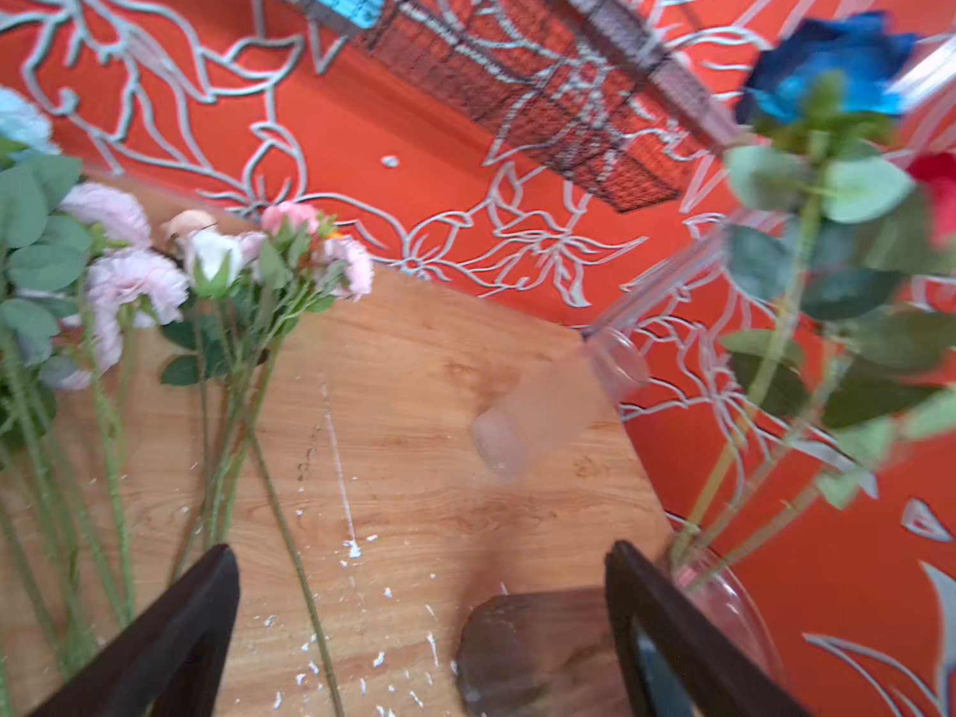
Suppose the planner flips the frame vertically. Which side, right or left, holds the pink bloom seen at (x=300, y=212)?
left
Suppose the pink bloom was accidentally set down in the vase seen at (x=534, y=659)'s spot. To return it, should it go right or left in this view?
left
Suppose the picture were reflected as in a mirror. Where would the gripper sit relative to the vase, left or right?
right
Of the statements the vase is nearer or the pink bloom is nearer, regarding closeness to the lens, which one holds?
the vase is nearer
